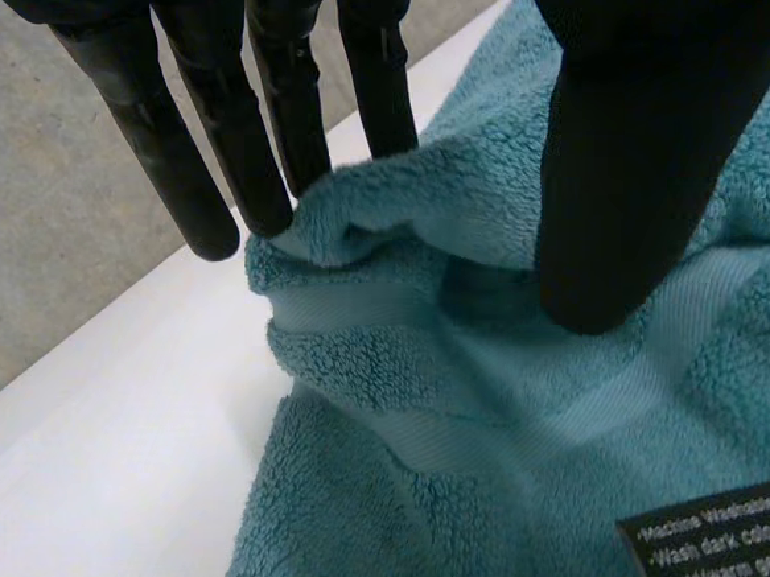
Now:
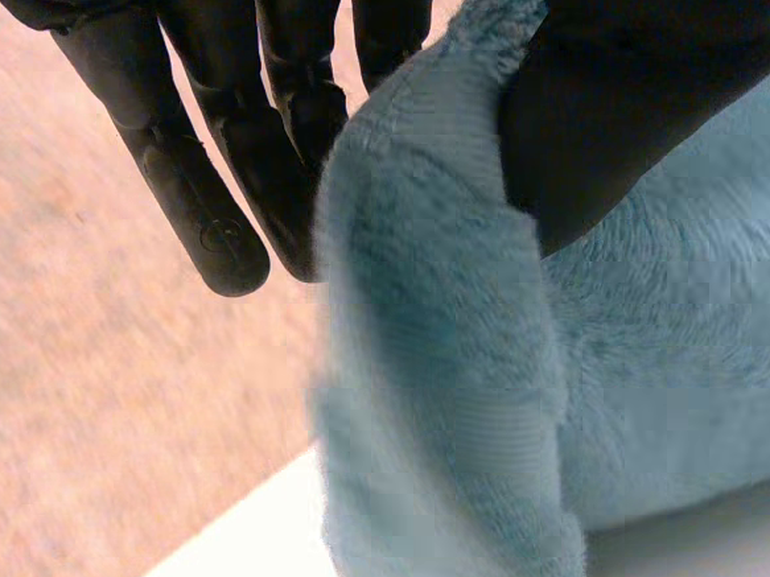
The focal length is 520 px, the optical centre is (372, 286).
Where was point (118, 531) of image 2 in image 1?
[36, 285]
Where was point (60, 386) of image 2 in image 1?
out of view
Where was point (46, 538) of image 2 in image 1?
out of view
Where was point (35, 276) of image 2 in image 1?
out of view
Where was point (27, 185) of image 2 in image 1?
out of view
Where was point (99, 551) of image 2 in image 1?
[18, 306]
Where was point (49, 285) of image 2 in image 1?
out of view
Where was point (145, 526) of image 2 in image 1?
[68, 279]
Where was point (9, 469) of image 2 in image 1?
out of view
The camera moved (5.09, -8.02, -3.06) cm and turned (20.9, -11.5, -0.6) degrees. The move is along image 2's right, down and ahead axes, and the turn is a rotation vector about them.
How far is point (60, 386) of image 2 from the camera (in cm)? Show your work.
Match in image 1: out of view, so can't triangulate
Depth: about 56.2 cm
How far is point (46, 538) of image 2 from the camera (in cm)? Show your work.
Match in image 1: out of view, so can't triangulate
Depth: about 54.9 cm
